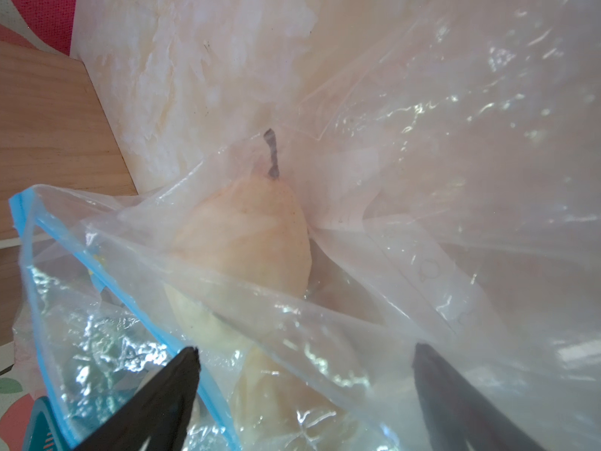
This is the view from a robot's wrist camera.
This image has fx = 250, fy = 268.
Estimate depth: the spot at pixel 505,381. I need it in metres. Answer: Approximately 0.110 metres.
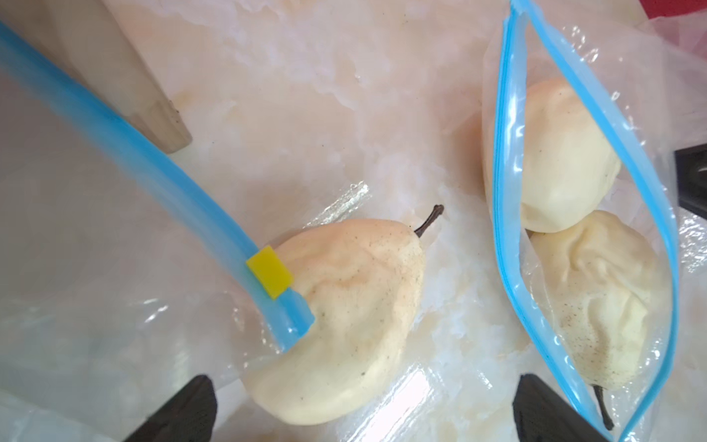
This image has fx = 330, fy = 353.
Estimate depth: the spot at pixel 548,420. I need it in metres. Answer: Approximately 0.080 metres.
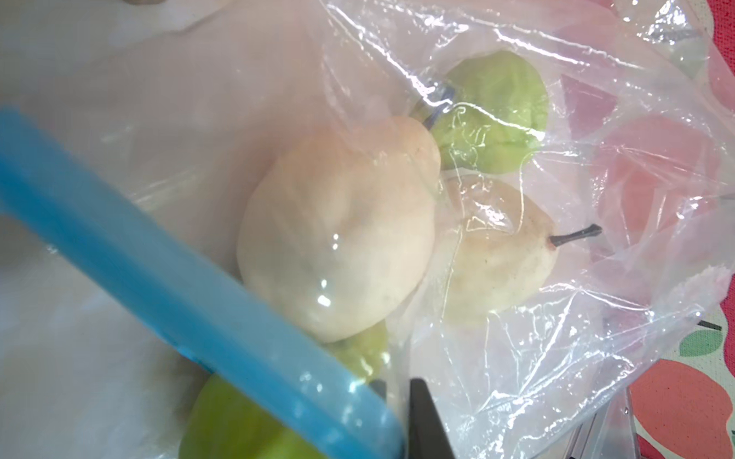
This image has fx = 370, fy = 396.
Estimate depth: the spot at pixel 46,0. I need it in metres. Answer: Approximately 0.116 metres.
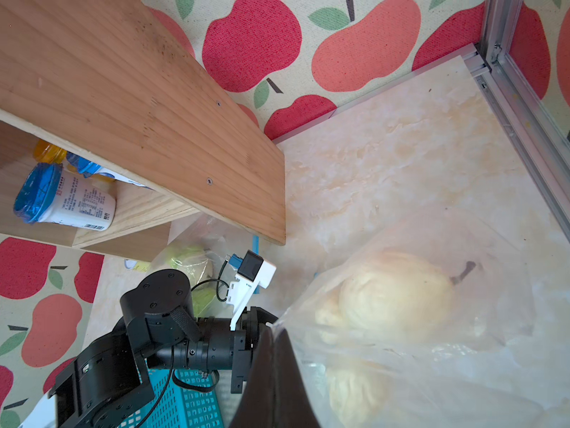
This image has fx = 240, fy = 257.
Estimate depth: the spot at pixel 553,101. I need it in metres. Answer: Approximately 0.341 metres.
